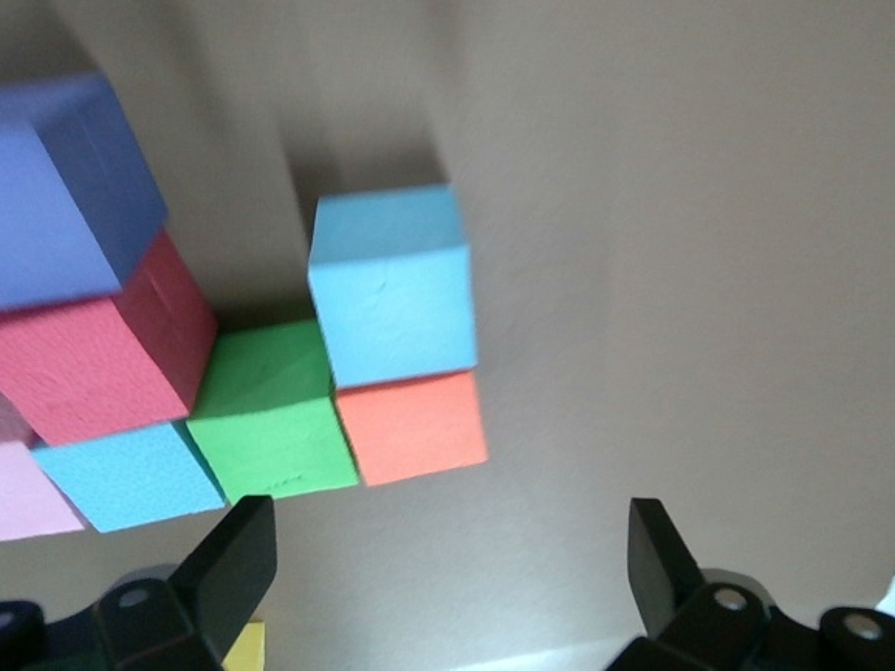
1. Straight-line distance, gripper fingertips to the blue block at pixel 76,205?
0.159 m.
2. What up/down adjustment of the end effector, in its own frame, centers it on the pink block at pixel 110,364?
0.034 m up.
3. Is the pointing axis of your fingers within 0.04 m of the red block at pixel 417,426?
Yes.
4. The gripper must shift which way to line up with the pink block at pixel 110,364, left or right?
Left.
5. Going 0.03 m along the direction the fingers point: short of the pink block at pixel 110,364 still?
Yes.
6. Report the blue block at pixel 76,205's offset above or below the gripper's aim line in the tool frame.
0.092 m up.
